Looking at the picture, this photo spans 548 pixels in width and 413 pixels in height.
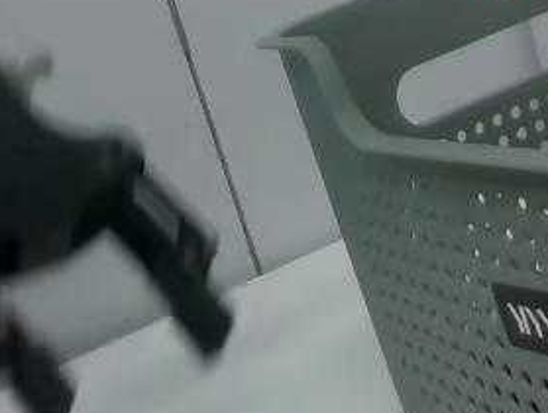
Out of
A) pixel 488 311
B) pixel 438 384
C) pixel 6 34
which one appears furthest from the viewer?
pixel 6 34

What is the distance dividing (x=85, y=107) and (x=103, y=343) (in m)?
0.161

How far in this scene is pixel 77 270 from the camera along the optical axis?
31.28 inches

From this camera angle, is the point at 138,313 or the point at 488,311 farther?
the point at 138,313

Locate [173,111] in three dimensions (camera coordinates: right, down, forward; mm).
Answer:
(-68, -65, 802)

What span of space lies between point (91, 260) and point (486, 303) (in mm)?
448

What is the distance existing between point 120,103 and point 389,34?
311mm

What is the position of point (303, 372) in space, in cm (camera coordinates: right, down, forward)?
(1.6, 9.0, 65.1)

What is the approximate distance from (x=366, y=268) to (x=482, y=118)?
11.2cm

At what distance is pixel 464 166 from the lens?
1.177ft

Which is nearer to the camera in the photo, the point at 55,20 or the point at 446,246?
the point at 446,246

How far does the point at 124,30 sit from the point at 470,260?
0.444 metres

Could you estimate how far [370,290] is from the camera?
47.9 cm

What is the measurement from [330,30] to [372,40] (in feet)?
0.072

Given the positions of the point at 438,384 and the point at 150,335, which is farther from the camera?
the point at 150,335

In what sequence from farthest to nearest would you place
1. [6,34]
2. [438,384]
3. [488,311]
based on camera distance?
[6,34], [438,384], [488,311]

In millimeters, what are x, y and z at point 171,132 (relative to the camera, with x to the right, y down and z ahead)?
(-69, -50, 804)

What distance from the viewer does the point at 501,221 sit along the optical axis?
14.28 inches

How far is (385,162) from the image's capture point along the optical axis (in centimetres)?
41.6

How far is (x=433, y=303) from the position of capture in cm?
42.8

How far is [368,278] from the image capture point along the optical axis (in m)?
0.476

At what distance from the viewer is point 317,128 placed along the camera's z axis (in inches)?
18.07

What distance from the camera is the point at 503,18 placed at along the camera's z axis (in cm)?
54.3
